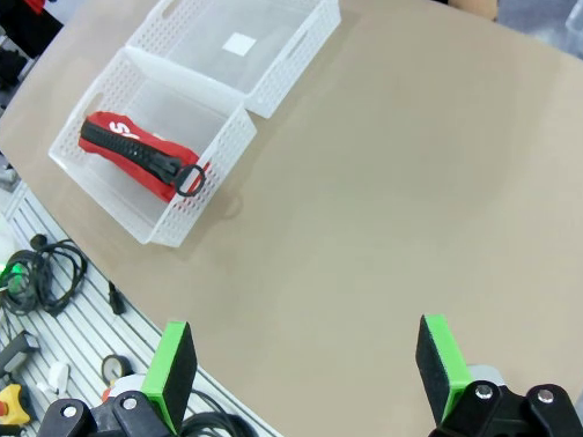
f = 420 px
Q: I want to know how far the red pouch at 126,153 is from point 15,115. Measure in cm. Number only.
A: 56.2
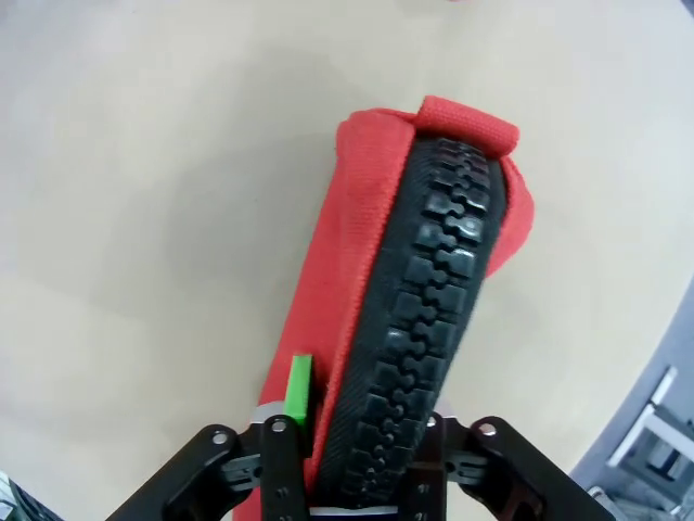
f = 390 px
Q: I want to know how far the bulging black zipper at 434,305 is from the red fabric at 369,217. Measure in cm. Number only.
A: 2.2
